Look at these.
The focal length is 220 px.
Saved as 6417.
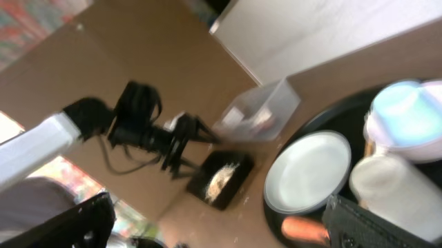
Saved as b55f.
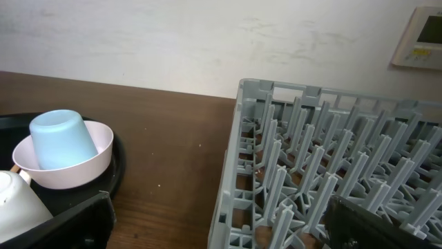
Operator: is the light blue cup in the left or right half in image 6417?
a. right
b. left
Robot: a. right
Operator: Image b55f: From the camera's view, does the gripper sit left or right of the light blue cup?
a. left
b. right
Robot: b. right
